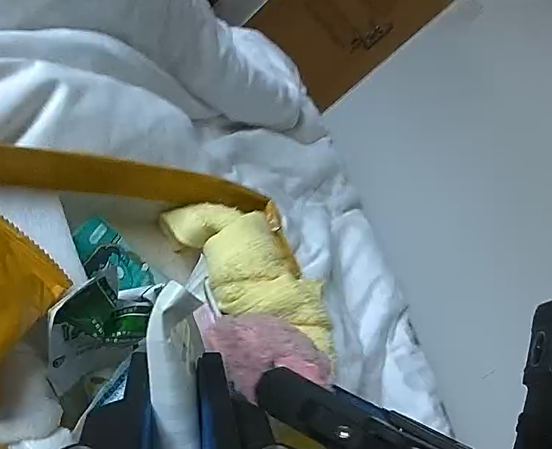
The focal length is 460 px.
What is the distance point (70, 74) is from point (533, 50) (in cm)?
186.5

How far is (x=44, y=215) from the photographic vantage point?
21.7 cm

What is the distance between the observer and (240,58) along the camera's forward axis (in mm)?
798

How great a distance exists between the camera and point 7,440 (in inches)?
5.16

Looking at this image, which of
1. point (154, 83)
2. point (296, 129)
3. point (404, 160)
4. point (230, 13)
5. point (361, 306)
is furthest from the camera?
point (230, 13)

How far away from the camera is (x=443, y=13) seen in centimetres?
187.6

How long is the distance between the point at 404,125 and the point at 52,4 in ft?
5.60

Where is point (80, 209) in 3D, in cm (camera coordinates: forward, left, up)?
(25.5, 11.4, 1.0)

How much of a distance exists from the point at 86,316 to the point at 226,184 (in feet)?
0.51

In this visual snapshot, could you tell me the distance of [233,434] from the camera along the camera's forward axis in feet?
0.28

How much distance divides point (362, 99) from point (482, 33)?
0.65m

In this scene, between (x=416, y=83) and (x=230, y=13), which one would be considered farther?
(x=230, y=13)

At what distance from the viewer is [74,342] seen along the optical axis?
0.17 metres

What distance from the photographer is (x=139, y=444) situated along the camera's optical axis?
78 millimetres

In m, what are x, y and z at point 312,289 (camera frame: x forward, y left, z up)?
(0.261, -0.021, -0.036)

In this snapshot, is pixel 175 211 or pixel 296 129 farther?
pixel 296 129

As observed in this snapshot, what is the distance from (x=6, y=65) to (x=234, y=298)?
0.700 feet

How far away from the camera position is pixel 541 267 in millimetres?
1413

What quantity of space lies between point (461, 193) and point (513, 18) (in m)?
0.82

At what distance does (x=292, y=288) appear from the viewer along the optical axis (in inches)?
9.70

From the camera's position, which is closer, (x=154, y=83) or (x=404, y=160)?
(x=154, y=83)

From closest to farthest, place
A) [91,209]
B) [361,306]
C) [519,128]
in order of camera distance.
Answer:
[91,209], [361,306], [519,128]

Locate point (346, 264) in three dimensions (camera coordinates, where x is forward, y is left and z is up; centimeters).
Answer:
(89.0, -13.7, -7.6)
